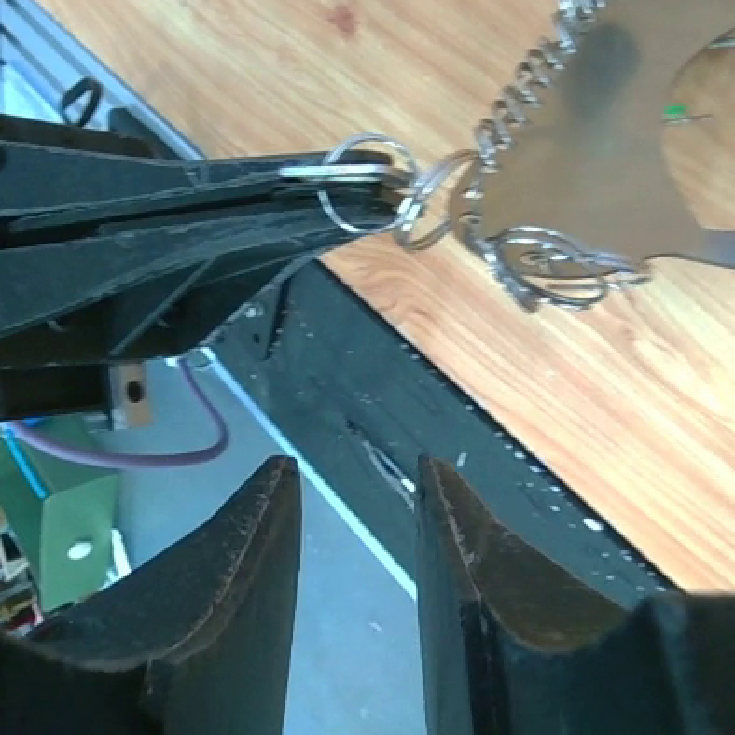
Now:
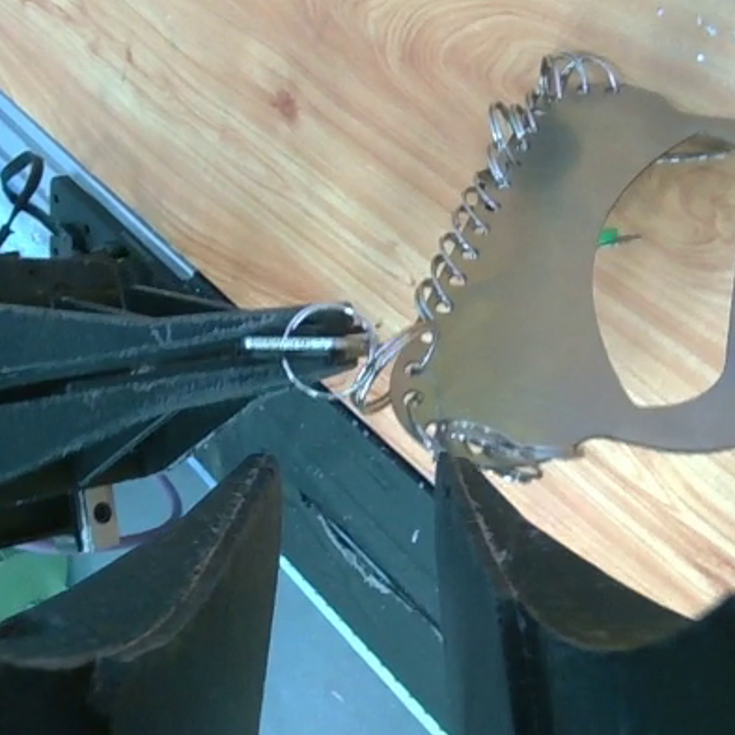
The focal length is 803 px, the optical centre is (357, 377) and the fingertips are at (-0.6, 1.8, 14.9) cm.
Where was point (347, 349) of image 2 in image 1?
[392, 180]
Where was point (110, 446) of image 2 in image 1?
[144, 302]
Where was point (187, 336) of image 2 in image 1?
[223, 179]
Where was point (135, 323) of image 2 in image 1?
[170, 165]
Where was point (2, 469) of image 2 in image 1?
[34, 310]
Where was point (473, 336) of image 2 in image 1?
[535, 169]
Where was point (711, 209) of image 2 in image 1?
out of view
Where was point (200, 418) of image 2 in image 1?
[237, 287]
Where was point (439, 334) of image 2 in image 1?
[499, 167]
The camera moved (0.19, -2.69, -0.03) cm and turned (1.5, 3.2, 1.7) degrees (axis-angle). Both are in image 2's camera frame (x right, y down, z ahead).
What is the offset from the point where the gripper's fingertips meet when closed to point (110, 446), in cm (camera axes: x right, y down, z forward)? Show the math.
Same point in image 1: (144, 302)
Lens distortion: small
Corrected for the turn = (144, 302) rotated by (-1.5, -3.2, -1.7) degrees = (94, 329)
Shift in y = 329 - 446 = -117 px
Pixels from centre = 329 - 377 = -48 px
Depth = (focal length * move down - pixels from centre * move ahead) / shift = (803 * (-2.69) - (-48) * (-0.03)) / (-117) = (-2160.07 - 1.44) / (-117) = -2161.51 / (-117) = 18.5 cm
Right of the camera = (x - centre x) * depth / focal length = (110 - 357) * 18.5 / 803 = -5.7 cm
Down from the camera = (y - centre y) * depth / focal length = (446 - 377) * 18.5 / 803 = 1.6 cm
Offset = (right, down, depth) - fingertips = (-5.7, 1.6, 18.5) - (-0.6, 1.8, 14.9) = (-5.1, -0.2, 3.6) cm
Between the fingers? no
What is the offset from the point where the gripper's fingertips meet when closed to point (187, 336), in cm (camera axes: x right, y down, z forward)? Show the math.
Same point in image 1: (223, 179)
Lens distortion: small
Corrected for the turn = (223, 179) rotated by (-1.5, -3.2, -1.7) degrees = (172, 204)
Shift in y = 204 - 336 = -132 px
Pixels from centre = 204 - 377 = -173 px
Depth = (focal length * move down - pixels from centre * move ahead) / shift = (803 * (-2.69) - (-173) * (-0.03)) / (-132) = (-2160.07 - 5.19) / (-132) = -2165.26 / (-132) = 16.4 cm
Right of the camera = (x - centre x) * depth / focal length = (187 - 357) * 16.4 / 803 = -3.5 cm
Down from the camera = (y - centre y) * depth / focal length = (336 - 377) * 16.4 / 803 = -0.8 cm
Offset = (right, down, depth) - fingertips = (-3.5, -0.8, 16.4) - (-0.6, 1.8, 14.9) = (-2.9, -2.6, 1.5) cm
Between the fingers? no
